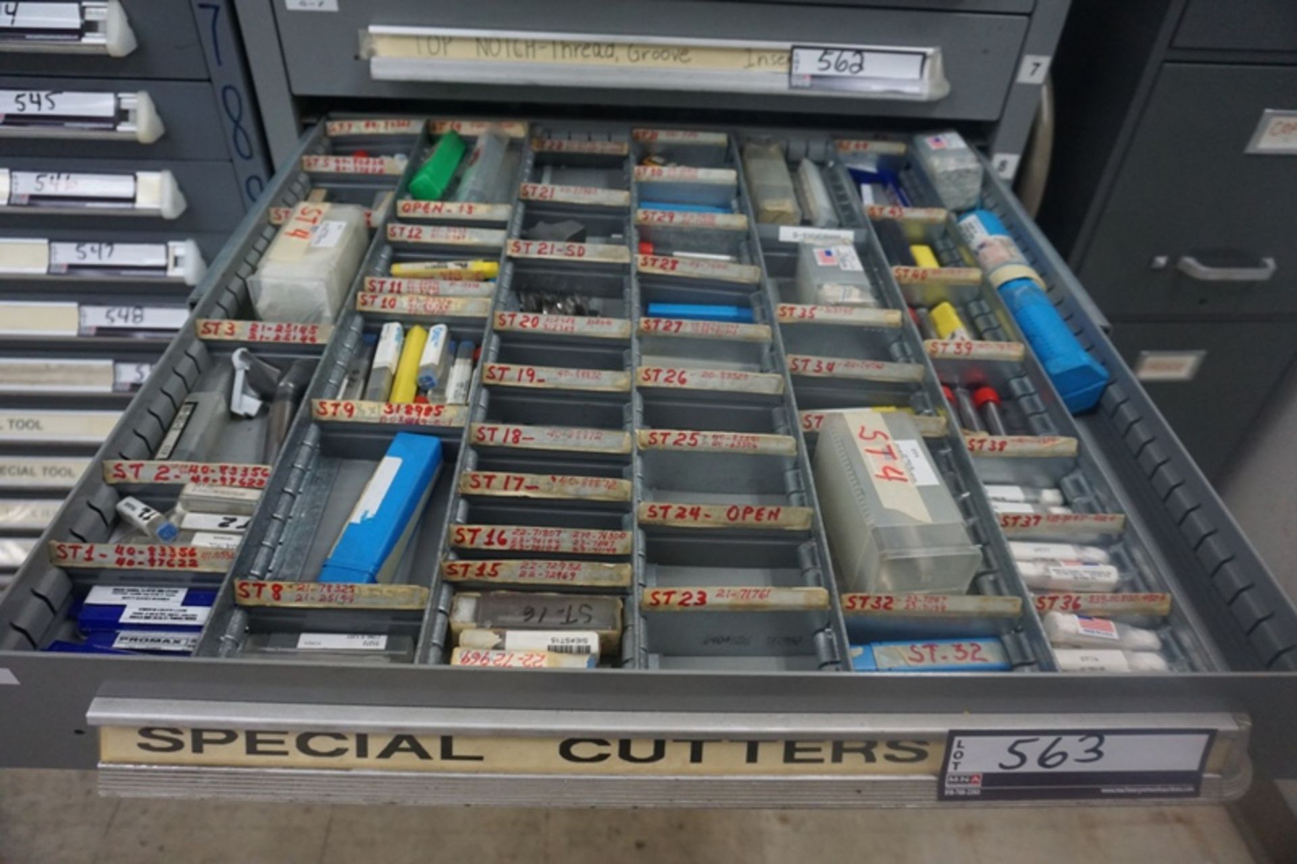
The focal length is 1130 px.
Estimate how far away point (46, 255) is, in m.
1.093
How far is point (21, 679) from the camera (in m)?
0.594
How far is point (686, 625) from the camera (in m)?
0.713
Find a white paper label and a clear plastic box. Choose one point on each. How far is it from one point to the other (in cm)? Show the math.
White paper label: at (856, 64), depth: about 97.4 cm
Clear plastic box: at (889, 509), depth: about 72.5 cm
Gap across the image: about 36.8 cm
Depth gap = 97.4 - 72.5 = 24.9 cm
Straight-line distance = sqrt(gap across the image^2 + depth gap^2) = sqrt(36.8^2 + 24.9^2) = 44.4 cm
